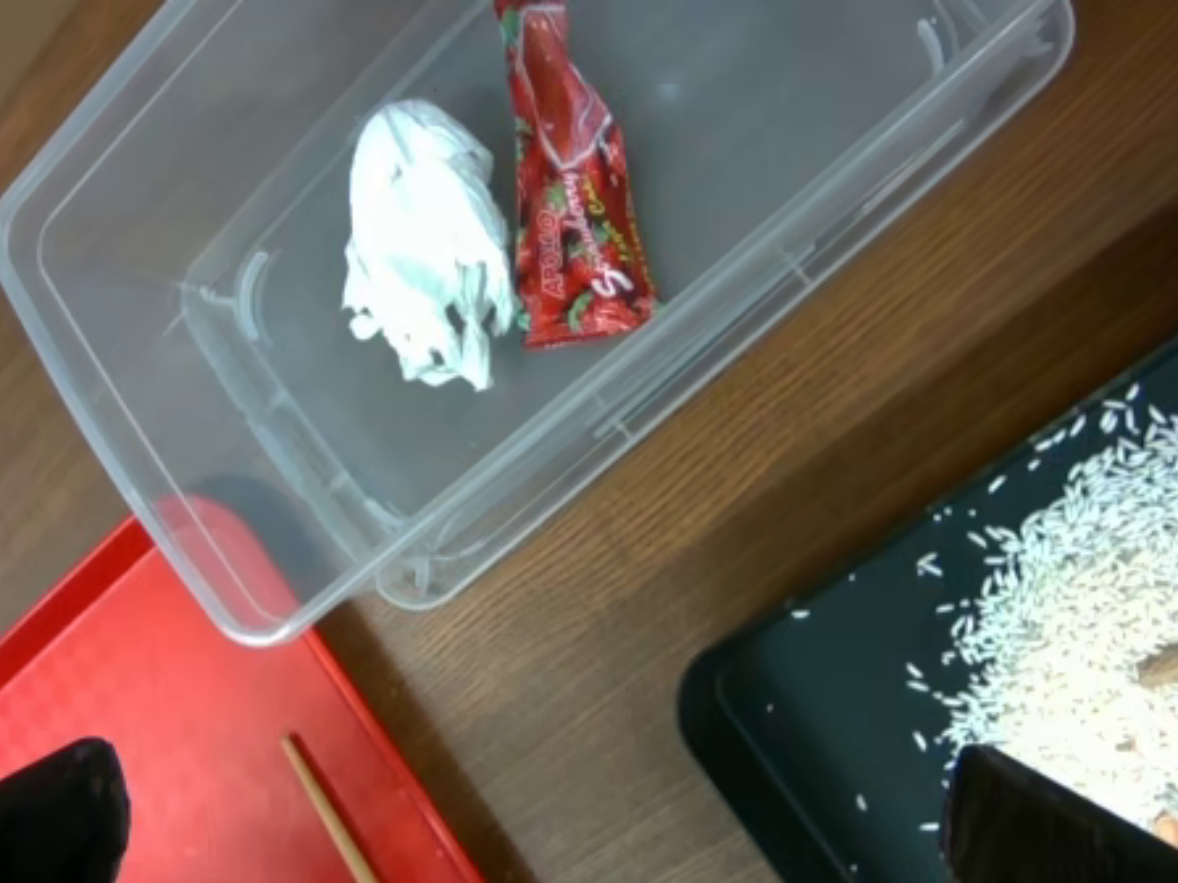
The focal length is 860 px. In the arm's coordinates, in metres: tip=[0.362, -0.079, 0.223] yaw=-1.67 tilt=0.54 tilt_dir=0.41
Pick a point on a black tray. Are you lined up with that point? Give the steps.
Black tray: pixel (800, 710)
Spot straight below the gripper: (711, 584)
Offset right in the image ≈ 0.032 m
Offset up in the image ≈ -0.044 m
Image right, in the arm's axes = (cos(yaw), sin(yaw)) = (cos(-1.67), sin(-1.67)) = (-0.099, -0.995)
Image up, in the arm's axes = (-sin(yaw), cos(yaw)) = (0.995, -0.099)
Move = offset right × image right + offset up × image up = 0.032 × (-0.099, -0.995) + (-0.044) × (0.995, -0.099) = (-0.047, -0.027) m
New position = tip + move = (0.362, -0.079) + (-0.047, -0.027) = (0.315, -0.106) m
Distance to move = √((-0.047)² + (-0.027)²) = 0.054 m
Lined up (within 0.02 m)? 0.054 ≥ 0.02, so no
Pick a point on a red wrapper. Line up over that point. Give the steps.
Red wrapper: pixel (585, 285)
Spot straight below the gripper: (711, 584)
Offset right in the image ≈ -0.043 m
Offset up in the image ≈ 0.109 m
Image right, in the arm's axes = (cos(yaw), sin(yaw)) = (cos(-1.67), sin(-1.67)) = (-0.099, -0.995)
Image up, in the arm's axes = (-sin(yaw), cos(yaw)) = (0.995, -0.099)
Move = offset right × image right + offset up × image up = -0.043 × (-0.099, -0.995) + 0.109 × (0.995, -0.099) = (0.113, 0.032) m
New position = tip + move = (0.362, -0.079) + (0.113, 0.032) = (0.475, -0.047) m
Distance to move = √(0.113² + 0.032²) = 0.117 m
Lined up before the move (within 0.02 m)? 0.117 ≥ 0.02, so no
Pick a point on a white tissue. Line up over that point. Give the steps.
White tissue: pixel (427, 240)
Spot straight below the gripper: (711, 584)
Offset right in the image ≈ -0.102 m
Offset up in the image ≈ 0.129 m
Image right, in the arm's axes = (cos(yaw), sin(yaw)) = (cos(-1.67), sin(-1.67)) = (-0.099, -0.995)
Image up, in the arm's axes = (-sin(yaw), cos(yaw)) = (0.995, -0.099)
Move = offset right × image right + offset up × image up = -0.102 × (-0.099, -0.995) + 0.129 × (0.995, -0.099) = (0.138, 0.089) m
New position = tip + move = (0.362, -0.079) + (0.138, 0.089) = (0.500, 0.010) m
Distance to move = √(0.138² + 0.089²) = 0.164 m
Lined up before the move (within 0.02 m)? 0.164 ≥ 0.02, so no
